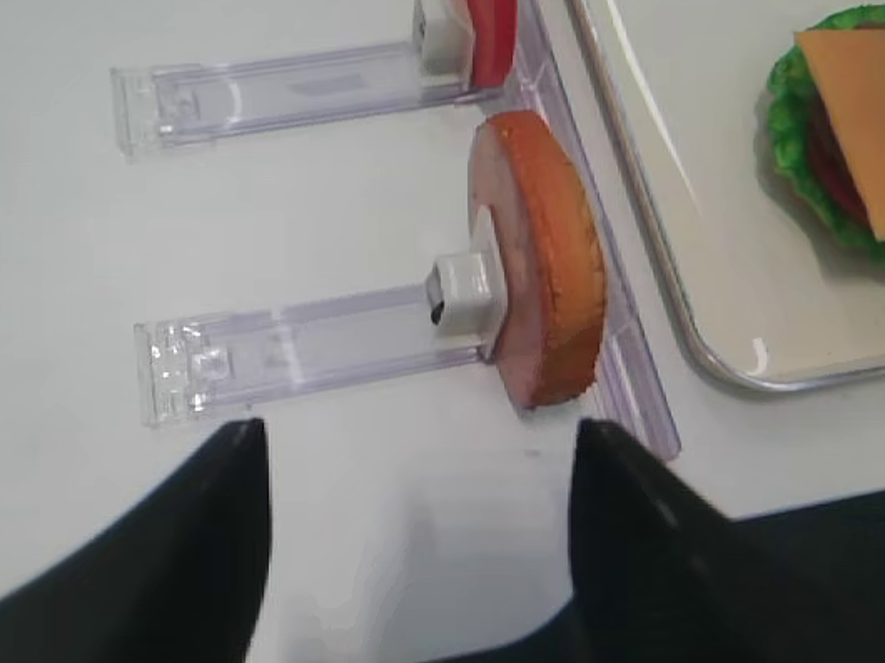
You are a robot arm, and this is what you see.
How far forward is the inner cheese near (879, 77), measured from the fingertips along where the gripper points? 20.4 cm forward.
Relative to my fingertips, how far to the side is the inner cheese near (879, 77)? 17.2 cm to the right, more or less.
